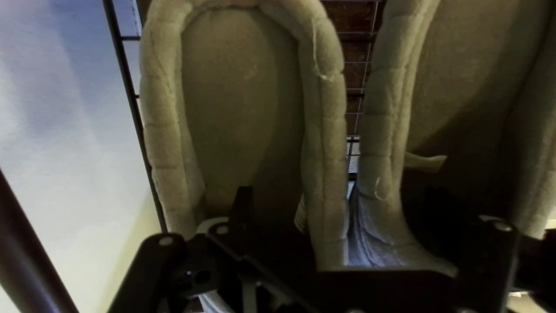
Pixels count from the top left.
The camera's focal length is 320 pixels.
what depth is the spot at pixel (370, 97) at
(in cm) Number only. 14
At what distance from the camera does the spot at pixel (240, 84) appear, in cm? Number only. 14
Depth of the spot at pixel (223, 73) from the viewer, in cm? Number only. 14
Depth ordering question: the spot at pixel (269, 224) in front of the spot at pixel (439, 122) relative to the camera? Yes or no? No
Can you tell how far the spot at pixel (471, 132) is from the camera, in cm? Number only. 16
